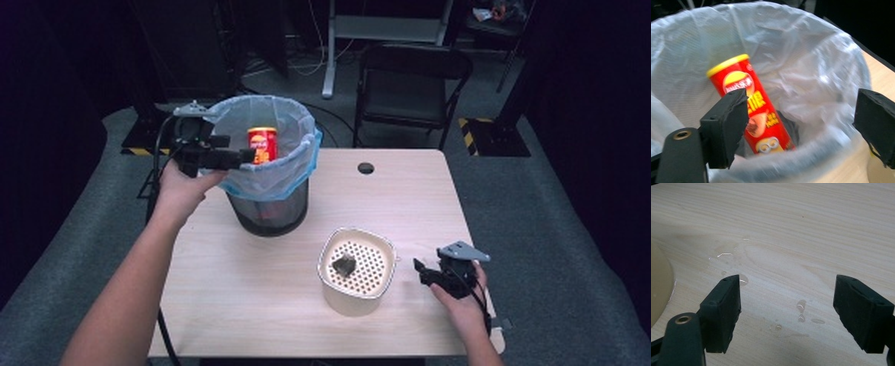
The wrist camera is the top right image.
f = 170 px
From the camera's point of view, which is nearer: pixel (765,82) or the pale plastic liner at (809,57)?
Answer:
The pale plastic liner at (809,57) sits closer.
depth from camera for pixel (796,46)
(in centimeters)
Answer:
About 26.2 centimeters from the camera.
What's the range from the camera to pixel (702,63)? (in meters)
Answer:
Close to 0.251 meters.
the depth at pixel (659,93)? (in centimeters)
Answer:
About 18.9 centimeters from the camera.
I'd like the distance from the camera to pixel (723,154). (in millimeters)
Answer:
Around 71 millimeters.
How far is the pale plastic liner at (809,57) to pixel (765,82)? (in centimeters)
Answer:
I'd say 9.8 centimeters.
